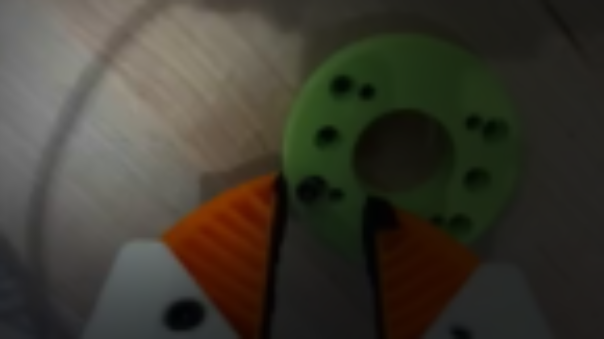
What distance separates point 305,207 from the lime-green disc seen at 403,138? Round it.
roughly 5 centimeters
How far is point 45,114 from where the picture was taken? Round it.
roughly 22 centimeters
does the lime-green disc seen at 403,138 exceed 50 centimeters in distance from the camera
nope
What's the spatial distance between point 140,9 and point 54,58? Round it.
roughly 4 centimeters
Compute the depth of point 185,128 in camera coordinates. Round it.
roughly 22 centimeters
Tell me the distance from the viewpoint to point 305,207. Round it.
roughly 20 centimeters
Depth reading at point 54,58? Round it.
roughly 21 centimeters
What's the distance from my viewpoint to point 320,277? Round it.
roughly 24 centimeters
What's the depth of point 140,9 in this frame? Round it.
roughly 21 centimeters
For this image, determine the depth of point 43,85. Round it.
roughly 22 centimeters
